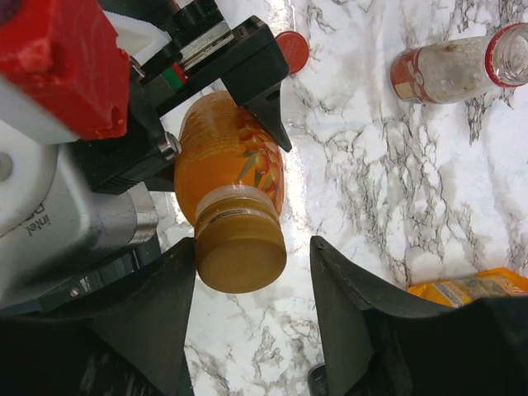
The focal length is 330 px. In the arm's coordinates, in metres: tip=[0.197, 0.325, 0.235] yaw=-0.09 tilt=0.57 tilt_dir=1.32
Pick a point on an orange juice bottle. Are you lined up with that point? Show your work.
Orange juice bottle: pixel (228, 173)
Going straight down, the gripper lands at: (253, 242)
Error right in the picture ≈ -0.011 m
Error up in the picture ≈ 0.029 m
Picture right, in the arm's axes = (cos(yaw), sin(yaw)) = (cos(-0.09), sin(-0.09)) = (0.996, -0.090)
Picture up, in the arm's axes = (-sin(yaw), cos(yaw)) = (0.090, 0.996)
Move = error right · picture right + error up · picture up = -0.011 · (0.996, -0.090) + 0.029 · (0.090, 0.996) = (-0.008, 0.030) m
Target = tip + move = (0.197, 0.325) + (-0.008, 0.030) = (0.189, 0.355) m
Distance to move = √((-0.008)² + 0.030²) = 0.031 m
Lined up (within 0.02 m)? 0.031 ≥ 0.02, so no
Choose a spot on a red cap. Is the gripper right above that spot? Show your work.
Red cap: pixel (292, 43)
Going straight down, the gripper lands at: (253, 242)
Error right in the picture ≈ 0.054 m
Error up in the picture ≈ 0.113 m
Picture right, in the arm's axes = (cos(yaw), sin(yaw)) = (cos(-0.09), sin(-0.09)) = (0.996, -0.090)
Picture up, in the arm's axes = (-sin(yaw), cos(yaw)) = (0.090, 0.996)
Move = error right · picture right + error up · picture up = 0.054 · (0.996, -0.090) + 0.113 · (0.090, 0.996) = (0.064, 0.108) m
Target = tip + move = (0.197, 0.325) + (0.064, 0.108) = (0.261, 0.433) m
Distance to move = √(0.064² + 0.108²) = 0.126 m
Lined up (within 0.02 m)? 0.126 ≥ 0.02, so no
